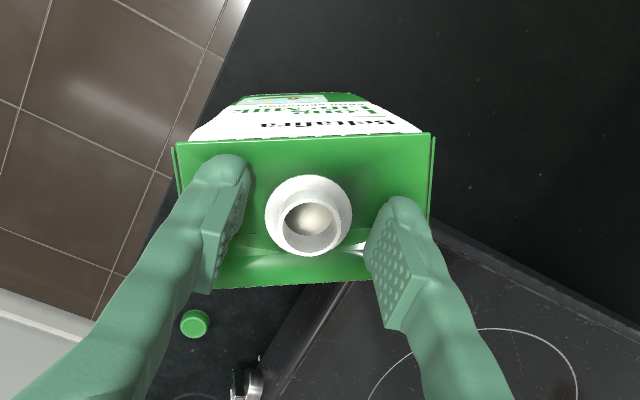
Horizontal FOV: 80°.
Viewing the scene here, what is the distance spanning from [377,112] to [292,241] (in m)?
0.08

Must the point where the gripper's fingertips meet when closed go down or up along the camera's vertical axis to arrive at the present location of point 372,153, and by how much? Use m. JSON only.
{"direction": "up", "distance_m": 0.021}

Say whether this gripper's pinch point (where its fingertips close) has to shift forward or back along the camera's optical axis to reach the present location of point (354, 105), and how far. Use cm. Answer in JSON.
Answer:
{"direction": "forward", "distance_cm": 7.7}

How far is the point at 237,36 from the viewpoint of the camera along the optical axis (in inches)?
11.48

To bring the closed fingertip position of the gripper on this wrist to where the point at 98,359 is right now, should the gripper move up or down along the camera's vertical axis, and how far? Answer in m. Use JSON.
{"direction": "down", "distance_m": 0.021}

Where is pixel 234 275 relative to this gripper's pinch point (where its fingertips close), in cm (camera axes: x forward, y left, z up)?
(1.0, 2.9, -2.4)

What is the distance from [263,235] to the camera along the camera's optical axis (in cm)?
14.1

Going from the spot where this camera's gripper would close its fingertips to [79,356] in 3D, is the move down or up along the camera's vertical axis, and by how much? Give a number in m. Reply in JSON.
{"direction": "down", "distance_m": 0.020}

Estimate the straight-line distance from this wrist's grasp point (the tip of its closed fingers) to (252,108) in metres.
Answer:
0.10

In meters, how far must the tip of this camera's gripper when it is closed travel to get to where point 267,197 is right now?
0.02

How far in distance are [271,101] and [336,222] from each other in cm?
13.6

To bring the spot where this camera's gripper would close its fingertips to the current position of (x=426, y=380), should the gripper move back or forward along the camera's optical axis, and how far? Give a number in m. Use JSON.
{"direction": "back", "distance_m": 0.043}

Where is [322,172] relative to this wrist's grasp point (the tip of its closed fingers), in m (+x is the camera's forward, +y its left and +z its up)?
(-0.001, -0.004, 0.015)

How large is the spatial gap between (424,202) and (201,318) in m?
0.29

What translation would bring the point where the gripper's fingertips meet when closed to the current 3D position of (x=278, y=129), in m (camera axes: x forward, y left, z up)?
(0.006, 0.012, 0.031)

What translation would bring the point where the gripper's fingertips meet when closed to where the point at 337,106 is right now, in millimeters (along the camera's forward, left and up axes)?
(72, -13, 56)

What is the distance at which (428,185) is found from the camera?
14.1cm

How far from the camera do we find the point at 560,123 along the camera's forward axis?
33.3 cm

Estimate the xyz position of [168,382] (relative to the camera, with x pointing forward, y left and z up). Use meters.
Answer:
(0.401, 0.160, -0.193)

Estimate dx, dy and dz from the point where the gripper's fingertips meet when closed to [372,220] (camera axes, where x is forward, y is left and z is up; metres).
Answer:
(0.007, -0.023, -0.003)
